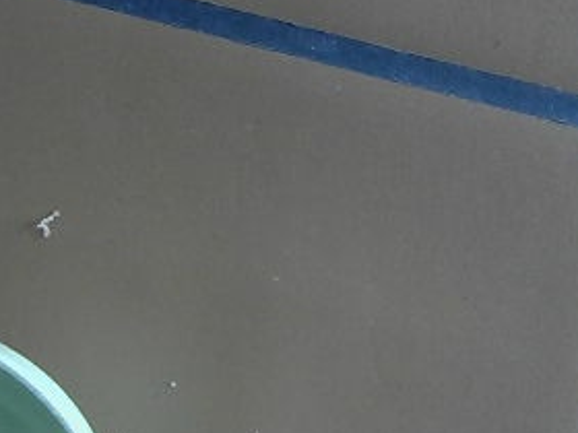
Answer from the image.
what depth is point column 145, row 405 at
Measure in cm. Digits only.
31.3
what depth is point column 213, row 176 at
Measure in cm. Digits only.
30.6
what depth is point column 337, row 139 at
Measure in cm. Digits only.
30.4
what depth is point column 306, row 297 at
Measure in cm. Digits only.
30.9
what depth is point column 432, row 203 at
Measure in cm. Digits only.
30.5
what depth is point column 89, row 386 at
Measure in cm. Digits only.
31.3
